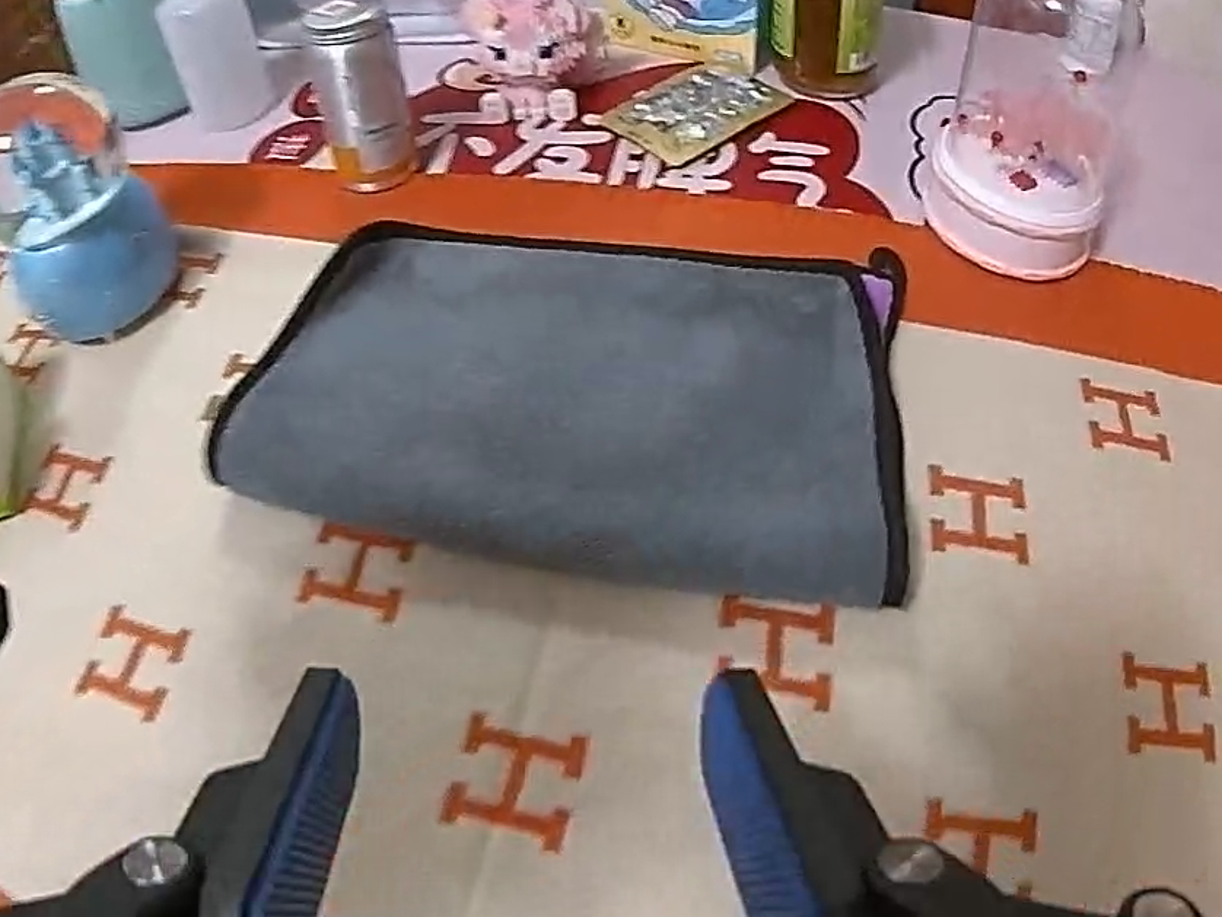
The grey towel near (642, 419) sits 39.2 cm from the camera.
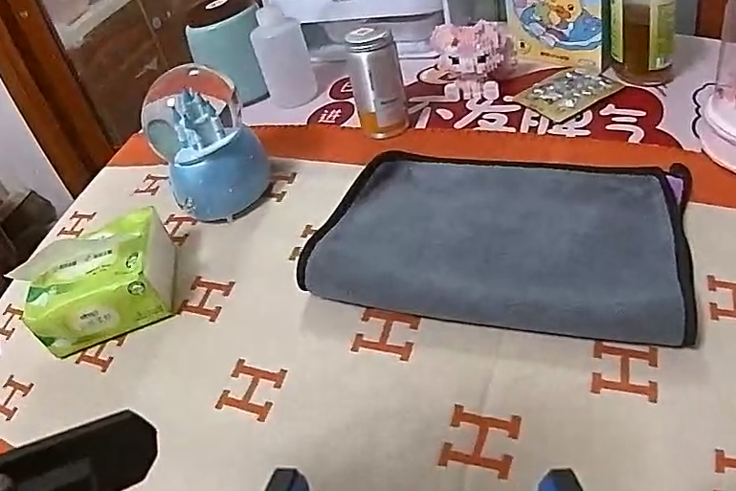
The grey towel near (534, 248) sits 45.4 cm from the camera.
